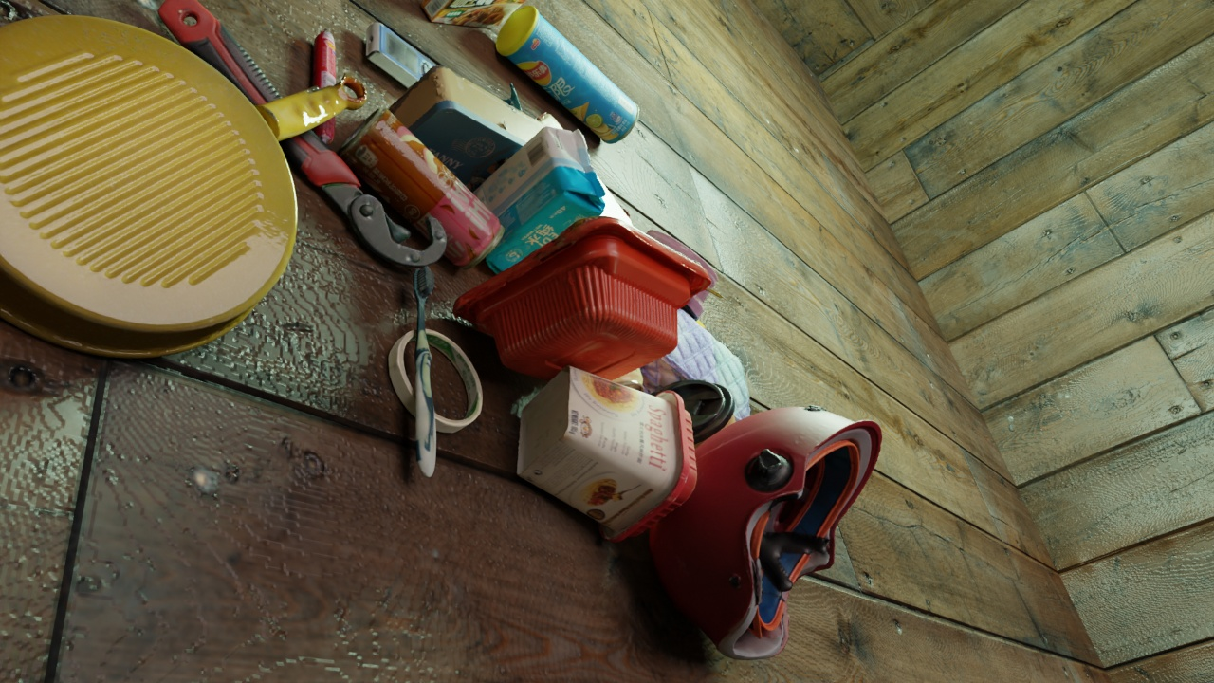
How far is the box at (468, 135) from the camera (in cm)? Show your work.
Opposite edges: (425, 73), (509, 158)
Real size parallel to the image plane ≈ 11.5 cm
Size in pixels = √((509 − 425)² + (158 − 73)²) = 120 px
Focal length ≈ 870 px
Depth = focal length × real size / size in pixels = 870 × 11.5 / 120 = 83.4 cm
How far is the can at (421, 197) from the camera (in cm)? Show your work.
Opposite edges: (358, 127), (487, 255)
Real size parallel to the image plane ≈ 15.7 cm
Size in pixels = √((487 − 358)² + (255 − 127)²) = 182 px
Depth = focal length × real size / size in pixels = 870 × 15.7 / 182 = 75.0 cm
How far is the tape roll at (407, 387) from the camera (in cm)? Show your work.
Opposite edges: (436, 331), (437, 431)
Real size parallel to the image plane ≈ 7.8 cm
Size in pixels = √((437 − 436)² + (431 − 331)²) = 100 px
Depth = focal length × real size / size in pixels = 870 × 7.8 / 100 = 67.9 cm
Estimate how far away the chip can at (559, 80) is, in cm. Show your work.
Opposite edges: (504, 20), (626, 135)
Real size parallel to the image plane ≈ 22.2 cm
Size in pixels = √((626 − 504)² + (135 − 20)²) = 168 px
Depth = focal length × real size / size in pixels = 870 × 22.2 / 168 = 115.0 cm
